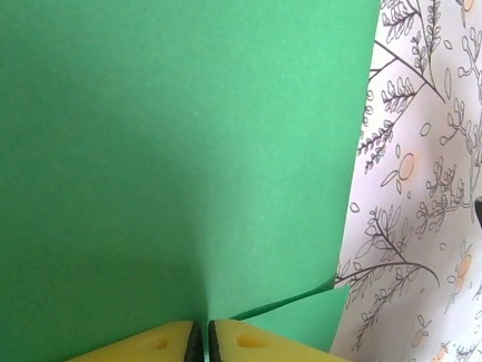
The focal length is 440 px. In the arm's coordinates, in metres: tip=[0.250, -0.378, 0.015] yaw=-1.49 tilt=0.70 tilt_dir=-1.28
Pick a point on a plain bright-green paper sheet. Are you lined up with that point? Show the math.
Plain bright-green paper sheet: pixel (112, 100)
Spot straight below the gripper: (199, 335)
Offset right in the picture ≈ -0.017 m
Offset up in the picture ≈ 0.053 m
Picture right, in the arm's axes = (cos(yaw), sin(yaw)) = (cos(-1.49), sin(-1.49)) = (0.081, -0.997)
Picture up, in the arm's axes = (-sin(yaw), cos(yaw)) = (0.997, 0.081)
Move = offset right × picture right + offset up × picture up = -0.017 × (0.081, -0.997) + 0.053 × (0.997, 0.081) = (0.051, 0.021) m
Goal = tip + move = (0.250, -0.378) + (0.051, 0.021) = (0.301, -0.357) m
Distance to move = √(0.051² + 0.021²) = 0.055 m
Lined up (within 0.02 m)? 0.055 ≥ 0.02, so no
